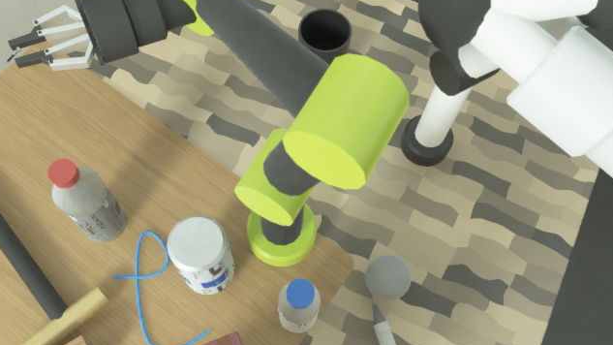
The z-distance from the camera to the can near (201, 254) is 621 mm.
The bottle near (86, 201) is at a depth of 640 mm.
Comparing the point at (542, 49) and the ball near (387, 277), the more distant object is the ball near (387, 277).
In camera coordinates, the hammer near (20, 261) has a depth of 707 mm.
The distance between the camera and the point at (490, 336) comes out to 718 mm.
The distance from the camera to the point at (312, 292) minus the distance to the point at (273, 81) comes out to 102 mm.
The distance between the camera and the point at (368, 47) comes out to 895 mm.
